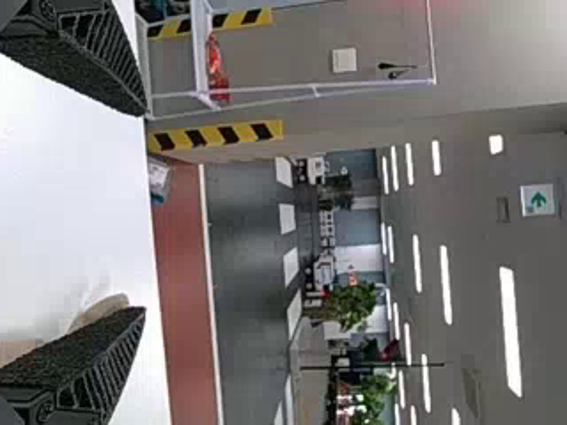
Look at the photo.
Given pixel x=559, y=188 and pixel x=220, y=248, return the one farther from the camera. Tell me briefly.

Of pixel x=559, y=188 and pixel x=220, y=248, the camera is farther from pixel x=220, y=248.

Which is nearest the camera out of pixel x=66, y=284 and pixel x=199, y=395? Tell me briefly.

Between pixel x=66, y=284 and pixel x=199, y=395, the one closer to the camera is pixel x=66, y=284.

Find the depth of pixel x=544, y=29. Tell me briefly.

From where the picture was taken, pixel x=544, y=29 is about 6.1 ft away.

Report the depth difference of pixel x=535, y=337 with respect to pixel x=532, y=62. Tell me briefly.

The camera's distance to pixel x=535, y=337 is greater than its distance to pixel x=532, y=62 by 4.6 ft.

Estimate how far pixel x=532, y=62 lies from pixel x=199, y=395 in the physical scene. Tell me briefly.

The distance of pixel x=199, y=395 from pixel x=532, y=62 is about 9.6 ft.

